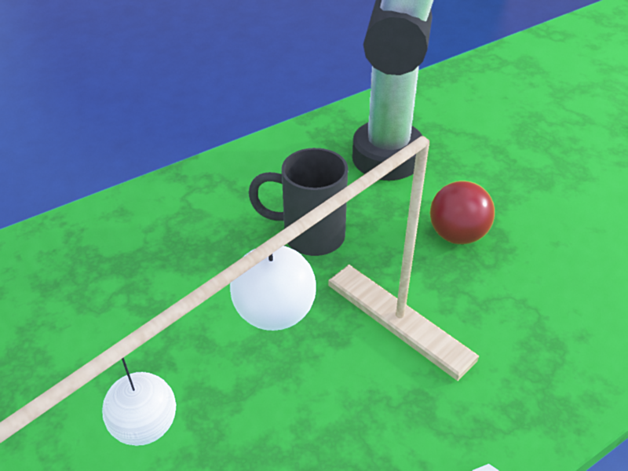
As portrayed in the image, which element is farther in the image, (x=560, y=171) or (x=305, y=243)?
(x=560, y=171)

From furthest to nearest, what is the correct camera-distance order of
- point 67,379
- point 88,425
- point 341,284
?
point 341,284
point 88,425
point 67,379

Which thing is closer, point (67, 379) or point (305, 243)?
point (67, 379)

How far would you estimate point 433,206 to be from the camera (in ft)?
2.29

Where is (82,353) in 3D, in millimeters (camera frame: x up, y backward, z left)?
(-110, -624, 214)

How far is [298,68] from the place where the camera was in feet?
7.90

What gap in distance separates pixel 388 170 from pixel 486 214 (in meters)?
0.24

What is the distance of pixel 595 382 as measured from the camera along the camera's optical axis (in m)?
0.60

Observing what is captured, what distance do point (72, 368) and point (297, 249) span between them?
0.25 m

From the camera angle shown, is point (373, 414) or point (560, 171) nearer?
point (373, 414)

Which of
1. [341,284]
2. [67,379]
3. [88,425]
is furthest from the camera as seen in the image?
[341,284]

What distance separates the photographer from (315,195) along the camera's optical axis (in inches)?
25.66

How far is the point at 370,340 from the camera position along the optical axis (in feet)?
2.08

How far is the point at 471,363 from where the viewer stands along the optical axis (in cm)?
60.2

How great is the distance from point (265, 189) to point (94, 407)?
317mm

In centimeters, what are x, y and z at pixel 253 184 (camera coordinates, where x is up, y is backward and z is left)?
(5.3, -68.9, 6.2)

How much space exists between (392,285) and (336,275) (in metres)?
0.06

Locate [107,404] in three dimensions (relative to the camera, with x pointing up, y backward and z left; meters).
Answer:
(-0.099, -0.393, 0.121)

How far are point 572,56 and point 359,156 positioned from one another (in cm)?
42.8

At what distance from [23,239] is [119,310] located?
159 millimetres

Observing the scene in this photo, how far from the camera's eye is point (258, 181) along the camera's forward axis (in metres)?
0.69

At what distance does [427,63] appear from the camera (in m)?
2.43

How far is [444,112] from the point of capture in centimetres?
89.8
